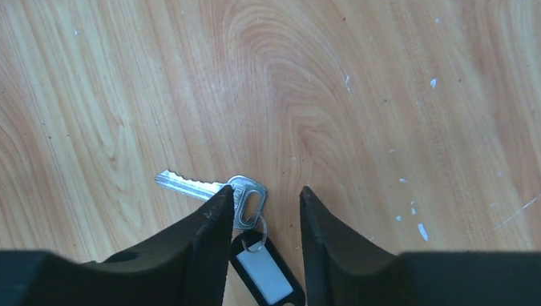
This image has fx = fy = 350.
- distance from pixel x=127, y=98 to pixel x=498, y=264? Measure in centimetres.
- Best guess: 16.5 centimetres.
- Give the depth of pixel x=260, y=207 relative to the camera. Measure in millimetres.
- 165 millimetres from the camera.
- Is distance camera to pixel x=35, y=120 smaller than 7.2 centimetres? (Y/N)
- N
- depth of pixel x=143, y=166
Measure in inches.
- It's about 6.6 inches away.
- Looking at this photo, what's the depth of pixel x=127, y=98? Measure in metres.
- 0.166 metres.
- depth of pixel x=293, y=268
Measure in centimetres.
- I'd estimate 16.6 centimetres.
